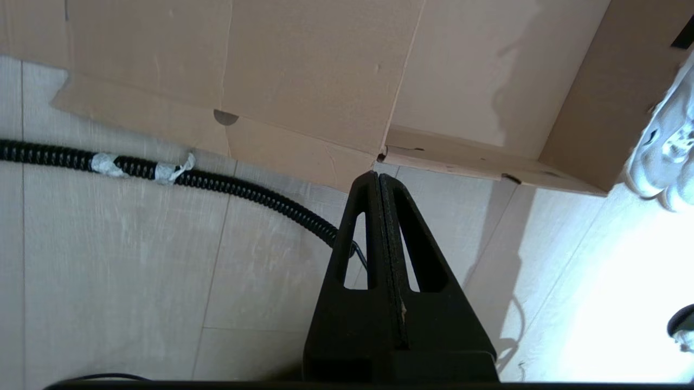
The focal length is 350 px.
Euclidean point (627, 36)–the shoebox at (325, 70) = 36.9 centimeters
point (598, 90) depth (from camera) = 43.8 centimeters
the shoebox at (325, 70) z-depth = 31.4 centimeters
point (663, 143) distance to camera = 49.8 centimeters
3D dist point (111, 183) to point (173, 281) = 15.3 centimeters
range to point (483, 54) = 43.2 centimeters
viewer distance to point (111, 183) = 41.3 centimeters
